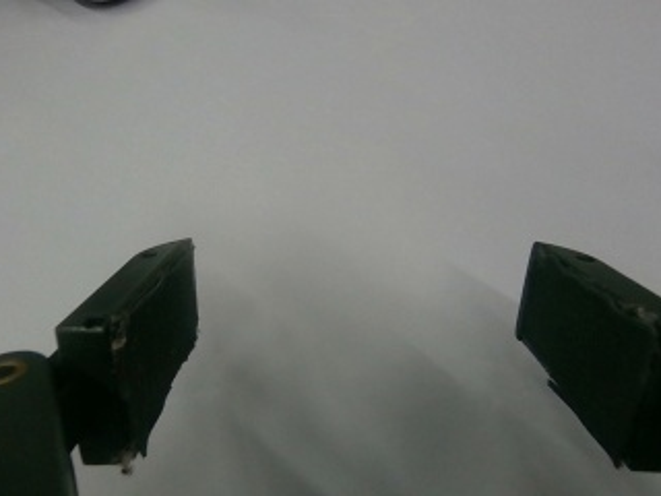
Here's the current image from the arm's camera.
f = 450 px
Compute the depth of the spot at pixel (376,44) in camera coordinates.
21.8 centimetres.
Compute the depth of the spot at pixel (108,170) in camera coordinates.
16.5 centimetres.
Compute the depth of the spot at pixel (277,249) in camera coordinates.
15.1 centimetres.
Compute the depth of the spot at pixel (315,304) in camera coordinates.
14.0 centimetres.
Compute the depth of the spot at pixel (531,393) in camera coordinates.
12.9 centimetres.
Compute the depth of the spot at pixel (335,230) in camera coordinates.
15.7 centimetres.
